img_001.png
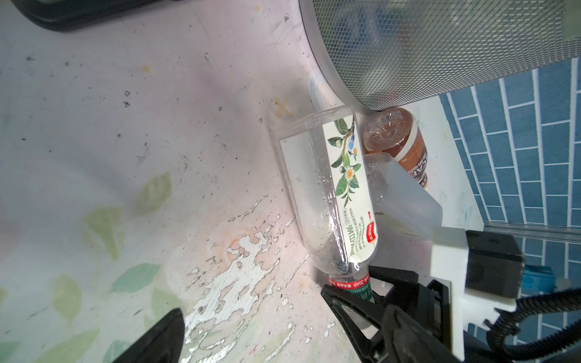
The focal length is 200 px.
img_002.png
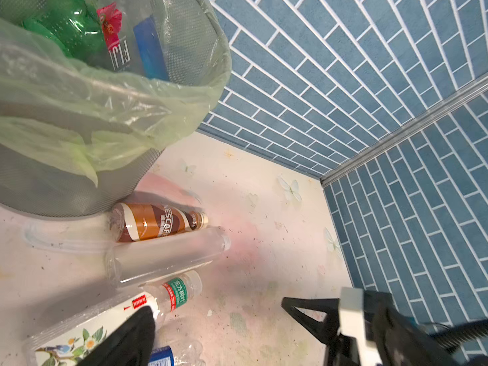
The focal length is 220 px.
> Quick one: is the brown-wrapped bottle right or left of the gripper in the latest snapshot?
left
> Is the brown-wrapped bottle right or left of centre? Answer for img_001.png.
right
